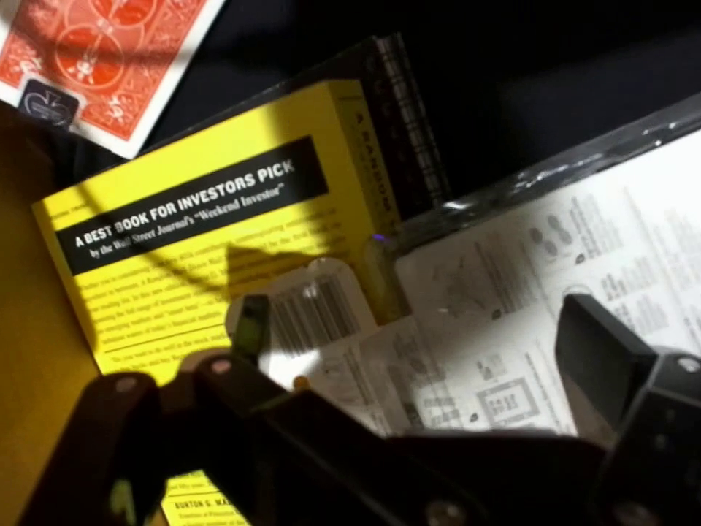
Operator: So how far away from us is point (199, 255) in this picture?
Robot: Approximately 196 mm
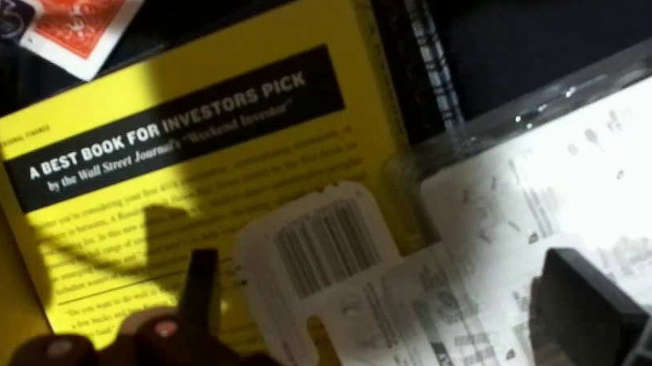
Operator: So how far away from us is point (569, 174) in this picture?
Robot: Approximately 186 mm
